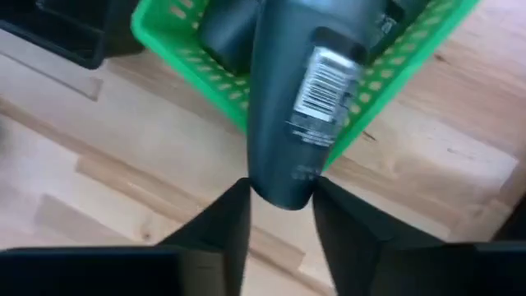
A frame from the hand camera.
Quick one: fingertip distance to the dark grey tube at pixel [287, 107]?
~39 mm

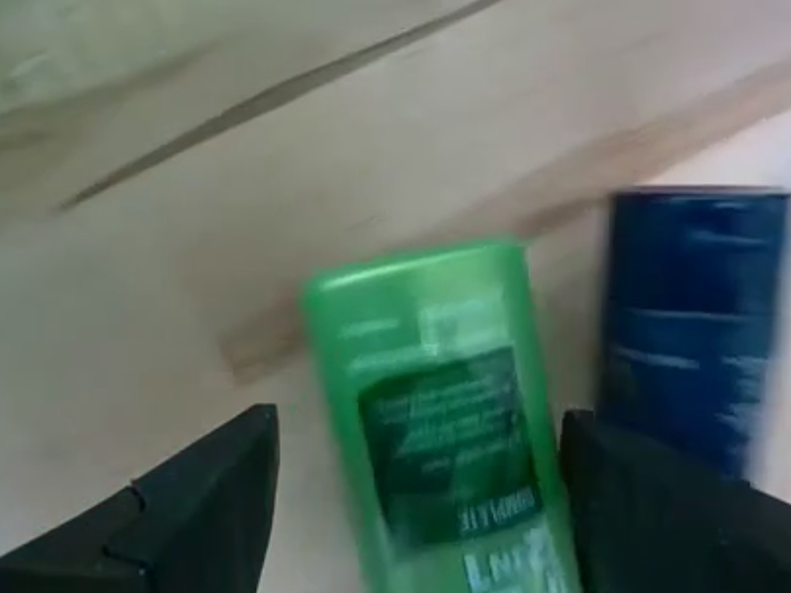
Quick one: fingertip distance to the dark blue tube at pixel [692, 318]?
~47 mm

